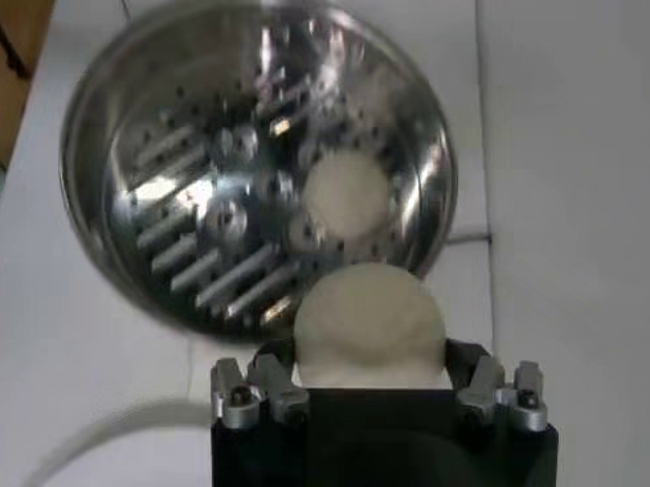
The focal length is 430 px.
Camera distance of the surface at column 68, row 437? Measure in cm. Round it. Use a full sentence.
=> Along the camera's viewing axis, the surface at column 68, row 437 is 45 cm out.
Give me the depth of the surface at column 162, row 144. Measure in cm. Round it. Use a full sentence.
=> The camera is separated from the surface at column 162, row 144 by 40 cm.
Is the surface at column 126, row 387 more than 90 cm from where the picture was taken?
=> No.
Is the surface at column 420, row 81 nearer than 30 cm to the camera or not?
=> No.
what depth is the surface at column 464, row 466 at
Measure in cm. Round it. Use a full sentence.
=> The camera is separated from the surface at column 464, row 466 by 12 cm.
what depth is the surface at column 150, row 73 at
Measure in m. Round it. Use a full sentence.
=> Seen from the camera, the surface at column 150, row 73 lies at a depth of 0.39 m.
